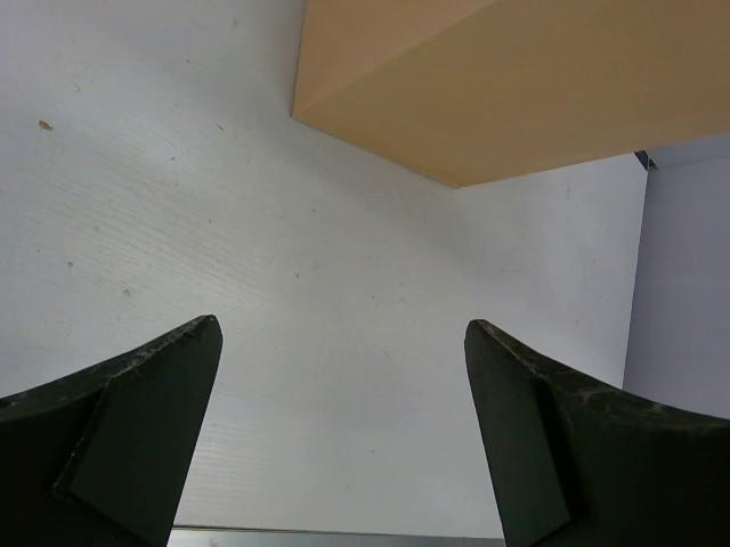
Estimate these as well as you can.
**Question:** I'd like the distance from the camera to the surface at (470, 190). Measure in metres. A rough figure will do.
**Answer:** 0.50 m from the camera.

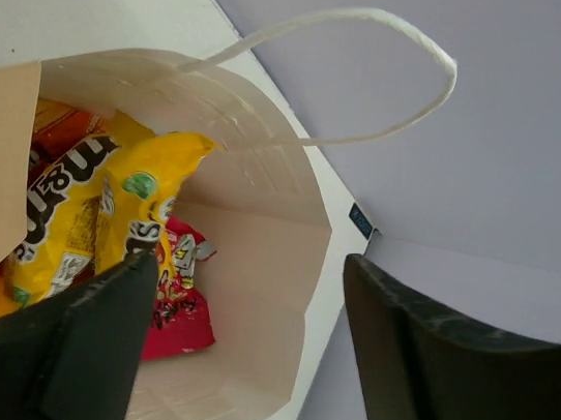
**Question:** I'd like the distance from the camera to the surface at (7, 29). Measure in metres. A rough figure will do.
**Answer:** 0.33 m from the camera.

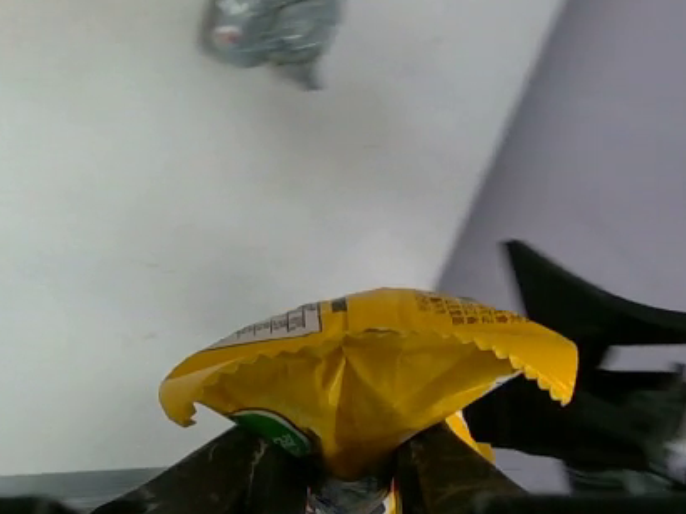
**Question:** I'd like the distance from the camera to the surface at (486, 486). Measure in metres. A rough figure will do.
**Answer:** 0.08 m from the camera.

